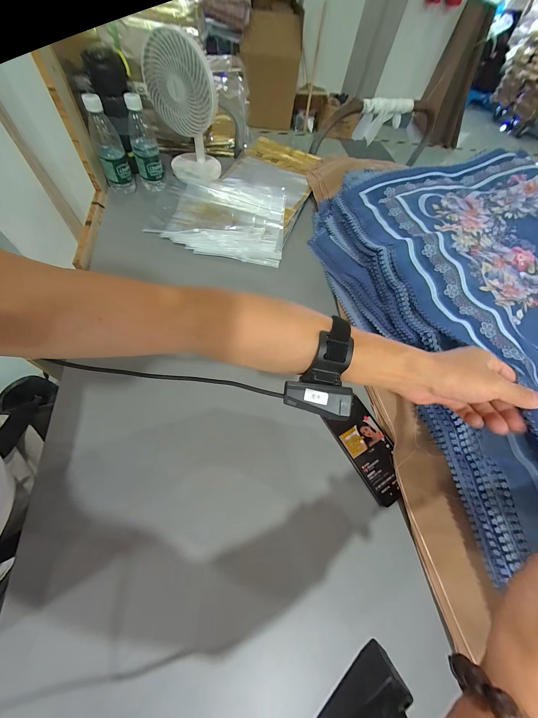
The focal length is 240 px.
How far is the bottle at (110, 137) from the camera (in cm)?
55.6
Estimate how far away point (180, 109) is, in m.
0.502
